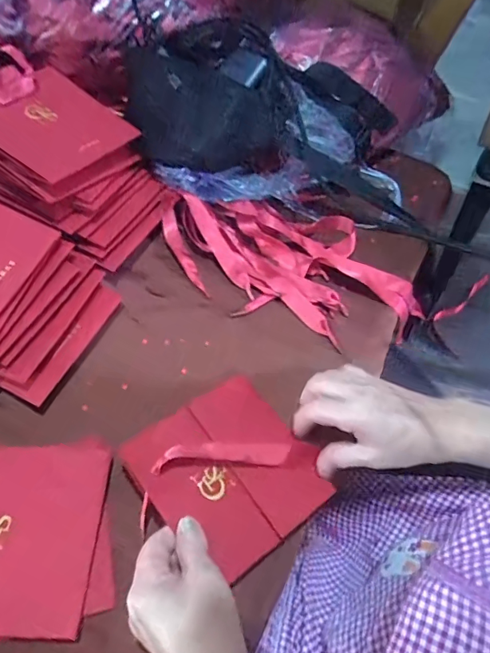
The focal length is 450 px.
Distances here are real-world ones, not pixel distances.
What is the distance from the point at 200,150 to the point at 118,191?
117 mm

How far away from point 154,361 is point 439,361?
0.73 meters

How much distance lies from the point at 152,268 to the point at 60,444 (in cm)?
21.6

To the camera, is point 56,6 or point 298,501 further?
point 56,6

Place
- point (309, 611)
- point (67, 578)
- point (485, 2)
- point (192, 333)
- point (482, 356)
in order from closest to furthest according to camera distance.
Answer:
1. point (67, 578)
2. point (309, 611)
3. point (192, 333)
4. point (482, 356)
5. point (485, 2)

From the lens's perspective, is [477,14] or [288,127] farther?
[477,14]

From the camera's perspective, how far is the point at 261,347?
0.47m

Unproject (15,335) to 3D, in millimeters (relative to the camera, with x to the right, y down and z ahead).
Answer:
(-222, 9, 438)

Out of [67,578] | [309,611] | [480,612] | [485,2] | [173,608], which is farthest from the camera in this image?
[485,2]

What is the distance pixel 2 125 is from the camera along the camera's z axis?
0.48 m

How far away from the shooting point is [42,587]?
351 millimetres

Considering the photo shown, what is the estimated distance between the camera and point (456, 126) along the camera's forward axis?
1088mm

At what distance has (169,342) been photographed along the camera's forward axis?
475mm

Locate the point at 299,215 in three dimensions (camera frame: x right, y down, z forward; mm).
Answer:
(66, -135, 549)

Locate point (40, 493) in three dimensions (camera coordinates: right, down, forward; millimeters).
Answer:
(-176, 144, 387)

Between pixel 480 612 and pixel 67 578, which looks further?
pixel 67 578

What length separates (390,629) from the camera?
1.055 feet

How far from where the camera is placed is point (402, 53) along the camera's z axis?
0.61m

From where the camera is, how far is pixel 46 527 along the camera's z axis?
1.228ft

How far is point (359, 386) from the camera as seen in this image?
398mm

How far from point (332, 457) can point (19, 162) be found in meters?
0.42

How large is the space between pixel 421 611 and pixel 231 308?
1.042 ft

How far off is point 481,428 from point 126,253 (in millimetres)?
395
